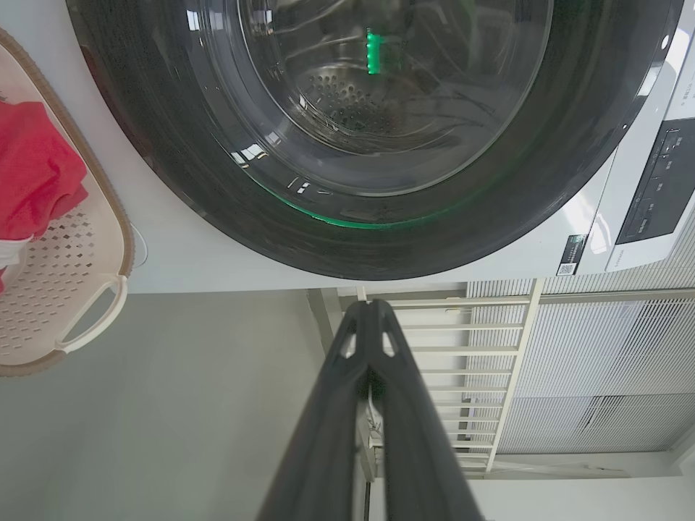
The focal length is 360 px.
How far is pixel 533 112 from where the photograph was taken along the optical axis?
311mm

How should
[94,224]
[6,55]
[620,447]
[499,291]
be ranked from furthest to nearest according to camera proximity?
1. [620,447]
2. [499,291]
3. [94,224]
4. [6,55]

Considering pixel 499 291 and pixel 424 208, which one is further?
pixel 499 291

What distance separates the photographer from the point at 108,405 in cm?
57.8

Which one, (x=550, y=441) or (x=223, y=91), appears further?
(x=550, y=441)

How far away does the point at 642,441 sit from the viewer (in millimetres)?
2244

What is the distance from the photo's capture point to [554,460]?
8.018 feet

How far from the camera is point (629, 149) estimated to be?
338 millimetres

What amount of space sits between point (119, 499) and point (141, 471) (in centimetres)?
5.8

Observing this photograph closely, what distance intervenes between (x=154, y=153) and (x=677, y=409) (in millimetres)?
2953

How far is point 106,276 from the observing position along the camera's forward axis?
426 mm

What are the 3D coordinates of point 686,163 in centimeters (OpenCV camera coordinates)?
(37.6, -10.8, 35.3)

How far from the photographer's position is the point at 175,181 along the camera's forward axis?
0.367m

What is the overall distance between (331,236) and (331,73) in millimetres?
172

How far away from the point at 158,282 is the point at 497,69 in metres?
0.515

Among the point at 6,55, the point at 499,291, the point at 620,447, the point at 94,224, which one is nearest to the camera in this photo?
the point at 6,55

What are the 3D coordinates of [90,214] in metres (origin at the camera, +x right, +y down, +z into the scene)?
(-0.308, -0.055, 0.432)

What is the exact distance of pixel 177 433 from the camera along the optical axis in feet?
2.429

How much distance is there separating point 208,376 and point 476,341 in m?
1.419

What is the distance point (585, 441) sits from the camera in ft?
7.710

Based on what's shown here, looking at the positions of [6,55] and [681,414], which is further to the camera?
[681,414]

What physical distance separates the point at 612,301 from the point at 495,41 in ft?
5.779

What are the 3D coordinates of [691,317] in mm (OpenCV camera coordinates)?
(1670, 280, 1567)
